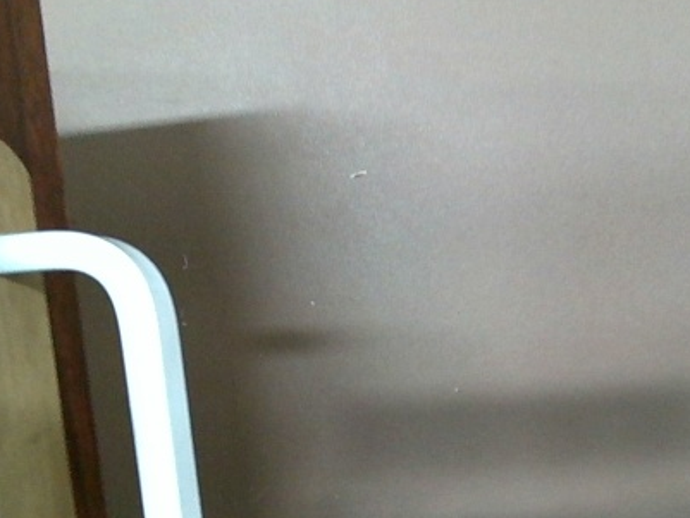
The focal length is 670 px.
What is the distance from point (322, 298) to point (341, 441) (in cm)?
6.1

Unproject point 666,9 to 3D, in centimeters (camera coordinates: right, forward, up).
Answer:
(12.7, 25.9, 9.8)

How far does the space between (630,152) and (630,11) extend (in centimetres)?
5.5

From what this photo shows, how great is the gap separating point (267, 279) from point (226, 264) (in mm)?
18

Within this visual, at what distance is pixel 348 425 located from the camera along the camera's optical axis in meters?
0.276

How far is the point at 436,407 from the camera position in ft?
0.890

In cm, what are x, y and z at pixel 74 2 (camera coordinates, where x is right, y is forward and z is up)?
(-10.9, 29.3, 10.3)

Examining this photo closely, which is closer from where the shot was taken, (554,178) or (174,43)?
(554,178)

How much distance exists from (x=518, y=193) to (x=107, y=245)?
0.575 feet

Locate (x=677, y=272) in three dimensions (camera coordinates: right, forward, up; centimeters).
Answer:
(13.4, 25.7, -0.5)

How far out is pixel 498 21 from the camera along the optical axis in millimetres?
268

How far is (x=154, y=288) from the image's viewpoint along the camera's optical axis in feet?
0.454

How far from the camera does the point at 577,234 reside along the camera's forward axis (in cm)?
26.3

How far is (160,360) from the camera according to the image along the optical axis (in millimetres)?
135

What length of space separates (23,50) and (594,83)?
0.651 feet

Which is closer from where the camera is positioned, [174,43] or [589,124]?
[589,124]

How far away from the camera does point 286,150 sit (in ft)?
0.920

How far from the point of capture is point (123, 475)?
0.288 metres

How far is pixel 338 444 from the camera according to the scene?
27.7 cm

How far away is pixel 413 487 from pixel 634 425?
95 mm

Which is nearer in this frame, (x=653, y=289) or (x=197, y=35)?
(x=653, y=289)
